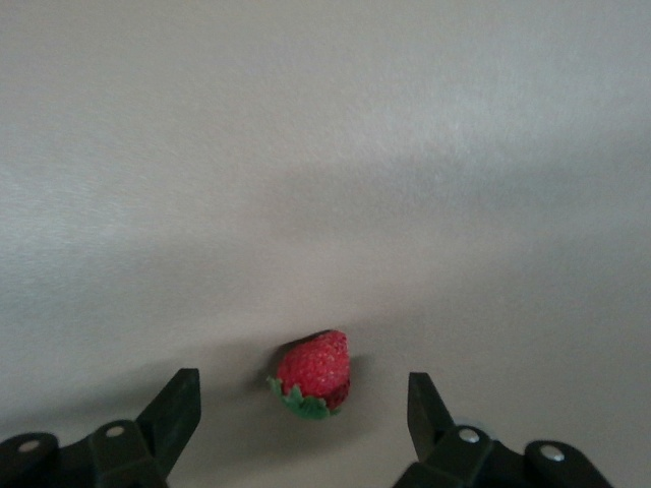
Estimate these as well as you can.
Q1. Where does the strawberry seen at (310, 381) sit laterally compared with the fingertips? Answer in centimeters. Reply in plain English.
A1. About 0.3 cm right.

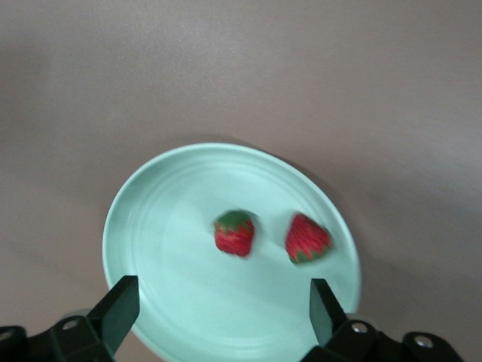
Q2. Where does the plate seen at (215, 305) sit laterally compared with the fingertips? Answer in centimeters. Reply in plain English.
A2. About 1.4 cm left.

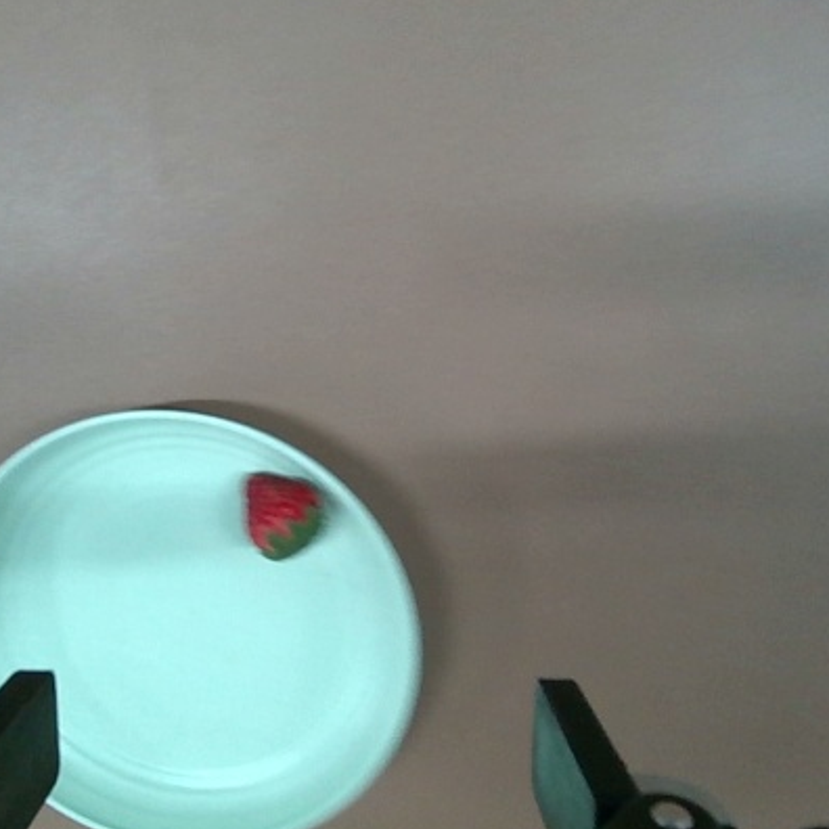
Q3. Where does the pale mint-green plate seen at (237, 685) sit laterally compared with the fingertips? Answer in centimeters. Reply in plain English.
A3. About 3.9 cm left.

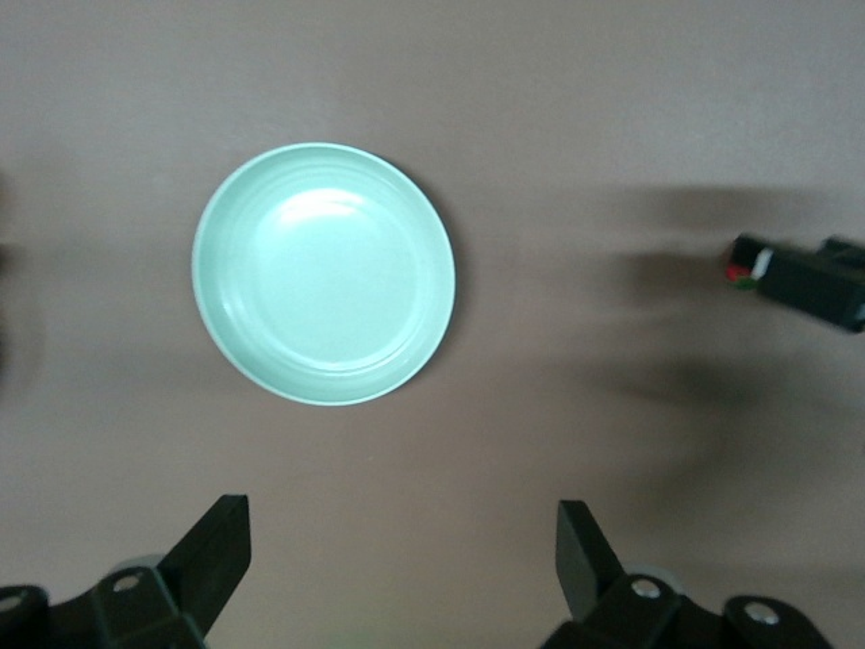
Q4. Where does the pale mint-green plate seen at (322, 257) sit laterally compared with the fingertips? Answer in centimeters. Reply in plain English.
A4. About 8.0 cm left.

